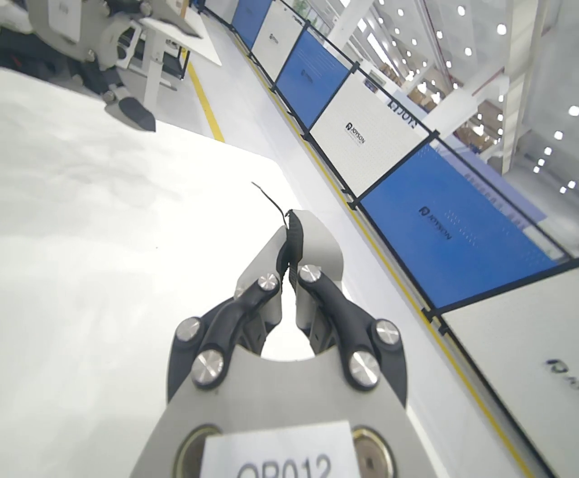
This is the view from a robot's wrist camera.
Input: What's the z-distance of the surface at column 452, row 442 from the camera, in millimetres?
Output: about 1241 millimetres
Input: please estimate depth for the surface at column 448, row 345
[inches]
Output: about 71.6 inches
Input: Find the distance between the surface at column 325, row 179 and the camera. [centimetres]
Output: about 249.2 centimetres
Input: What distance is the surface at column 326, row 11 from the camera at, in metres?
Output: about 4.386 metres
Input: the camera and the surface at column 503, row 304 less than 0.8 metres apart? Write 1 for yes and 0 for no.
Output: 0
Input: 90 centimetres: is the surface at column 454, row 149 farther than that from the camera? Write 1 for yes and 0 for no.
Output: 1
